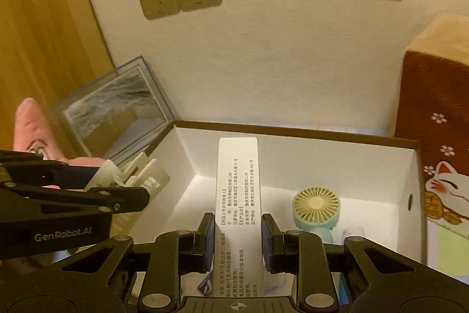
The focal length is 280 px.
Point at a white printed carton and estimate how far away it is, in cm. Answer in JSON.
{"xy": [238, 185], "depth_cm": 14.6}
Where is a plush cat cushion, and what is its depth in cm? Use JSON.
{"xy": [468, 156], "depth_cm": 22.6}
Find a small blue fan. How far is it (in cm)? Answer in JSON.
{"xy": [316, 207], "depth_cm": 33.7}
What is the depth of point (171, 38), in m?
0.503
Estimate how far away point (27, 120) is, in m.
0.355
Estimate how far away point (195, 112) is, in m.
0.607
